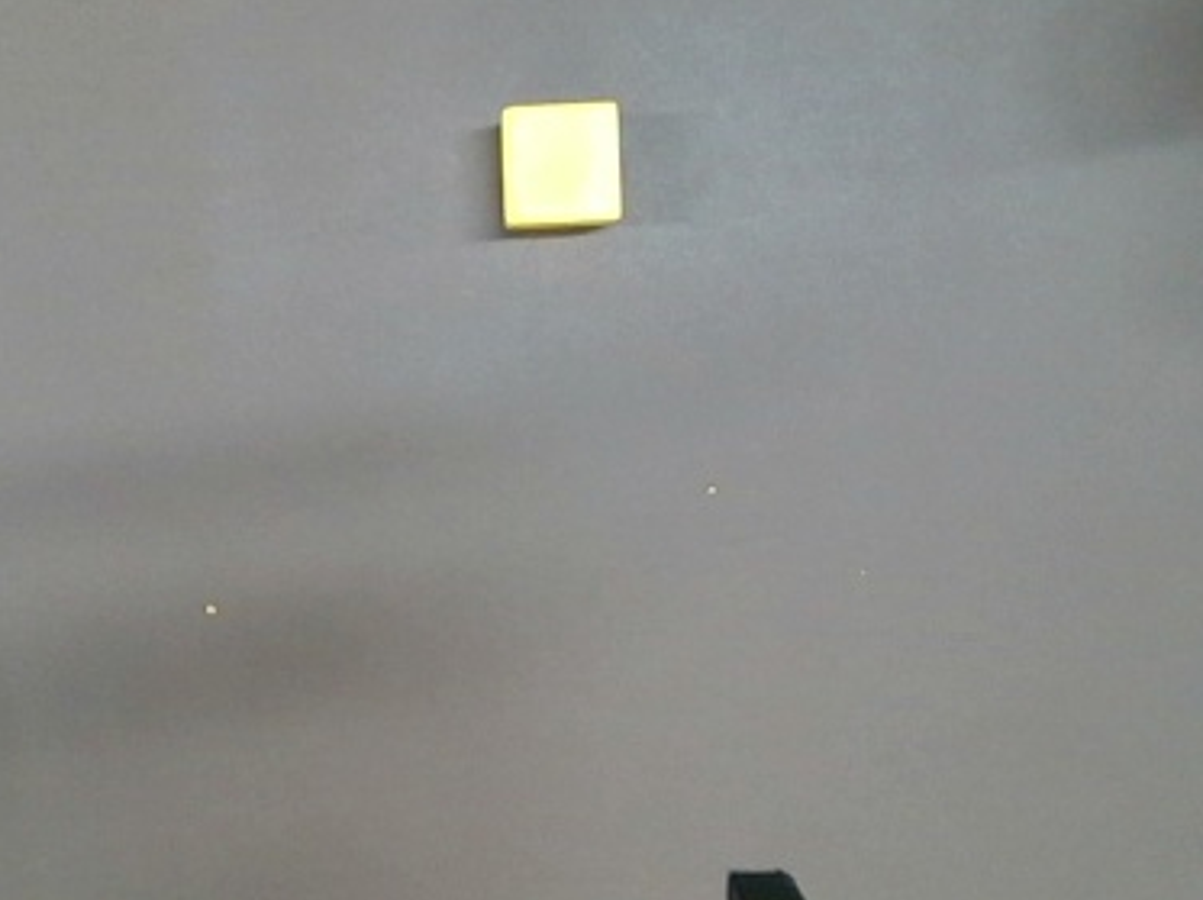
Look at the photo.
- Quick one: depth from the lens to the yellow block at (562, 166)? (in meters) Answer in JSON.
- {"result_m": 0.537}
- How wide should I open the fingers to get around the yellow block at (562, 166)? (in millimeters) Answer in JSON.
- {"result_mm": 54}
